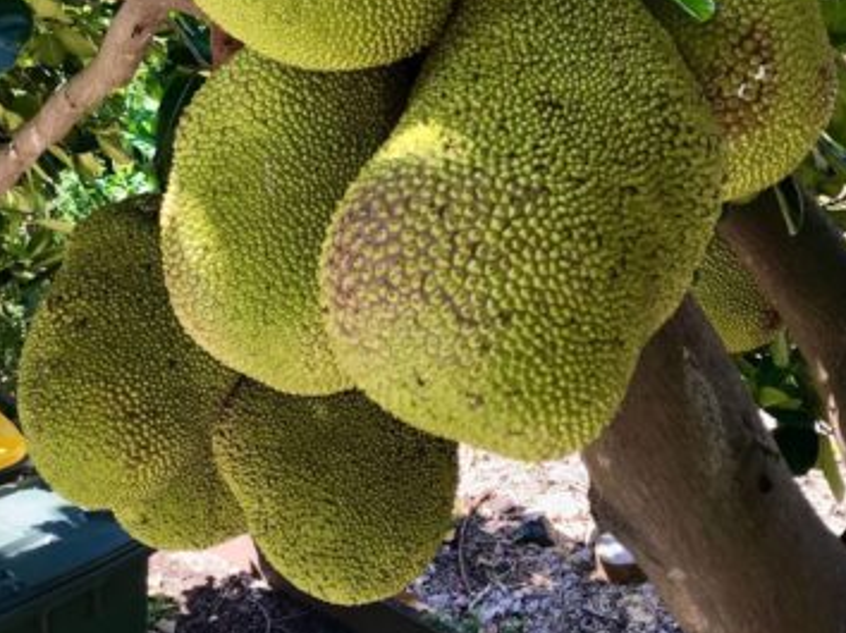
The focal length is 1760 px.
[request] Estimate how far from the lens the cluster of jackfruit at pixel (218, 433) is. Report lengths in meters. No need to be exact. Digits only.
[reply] 1.7
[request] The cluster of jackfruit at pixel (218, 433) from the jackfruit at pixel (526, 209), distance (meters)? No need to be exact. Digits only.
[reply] 0.6
